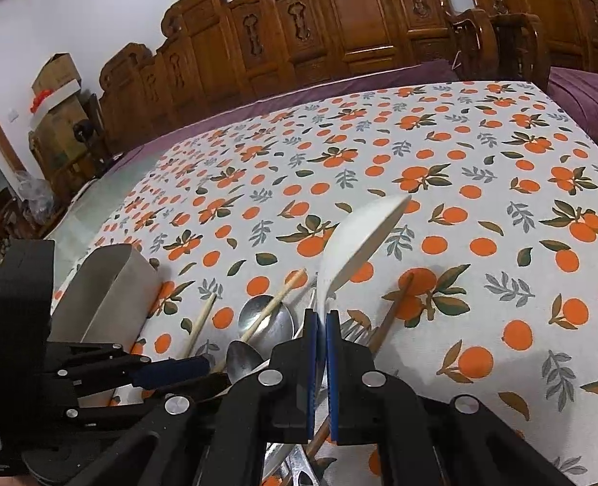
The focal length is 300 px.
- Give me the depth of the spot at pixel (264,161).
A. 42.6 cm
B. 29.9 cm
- A
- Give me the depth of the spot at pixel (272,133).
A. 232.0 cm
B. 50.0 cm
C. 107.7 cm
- B
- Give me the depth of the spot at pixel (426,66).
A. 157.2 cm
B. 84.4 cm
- B
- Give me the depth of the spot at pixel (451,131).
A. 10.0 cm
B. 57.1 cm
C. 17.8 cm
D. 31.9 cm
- D
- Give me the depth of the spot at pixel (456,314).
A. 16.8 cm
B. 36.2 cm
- A
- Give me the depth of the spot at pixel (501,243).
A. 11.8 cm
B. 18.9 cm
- B
